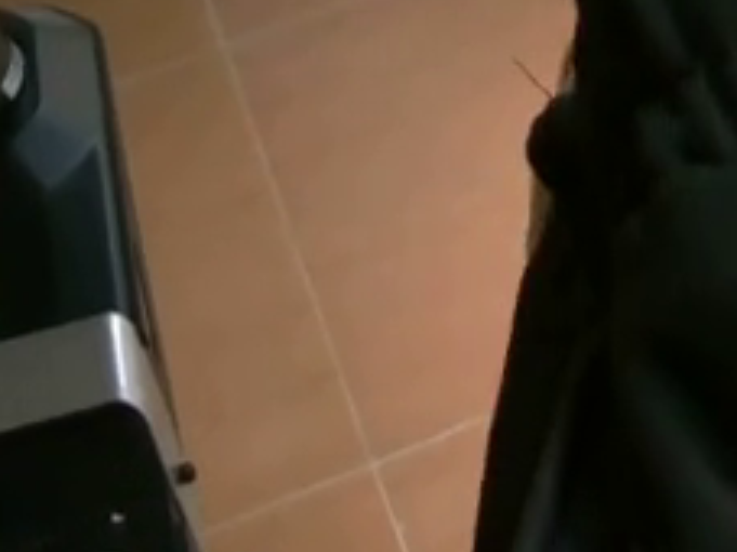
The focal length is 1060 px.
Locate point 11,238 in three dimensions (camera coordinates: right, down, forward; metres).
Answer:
(-0.169, -0.016, 0.568)

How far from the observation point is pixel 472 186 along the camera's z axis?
1544 millimetres

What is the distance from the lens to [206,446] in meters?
1.435

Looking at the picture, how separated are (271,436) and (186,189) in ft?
1.432

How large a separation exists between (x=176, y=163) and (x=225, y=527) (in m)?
0.590

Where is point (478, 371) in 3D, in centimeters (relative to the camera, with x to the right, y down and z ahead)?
(14.9, 12.7, 138.4)

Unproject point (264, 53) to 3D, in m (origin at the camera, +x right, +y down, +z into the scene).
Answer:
(-0.149, -0.347, 1.777)

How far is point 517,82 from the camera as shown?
1.623m

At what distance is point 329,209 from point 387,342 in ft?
0.803

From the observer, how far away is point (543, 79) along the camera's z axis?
1617mm

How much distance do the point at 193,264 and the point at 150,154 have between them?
0.719 feet

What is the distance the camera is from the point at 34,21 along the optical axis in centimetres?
63.8

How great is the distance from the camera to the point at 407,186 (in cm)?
157.2

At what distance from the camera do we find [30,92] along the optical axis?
60.4 cm

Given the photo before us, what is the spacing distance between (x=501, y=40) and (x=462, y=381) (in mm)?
589

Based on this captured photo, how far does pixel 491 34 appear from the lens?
1686 mm

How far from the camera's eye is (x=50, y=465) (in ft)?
1.685
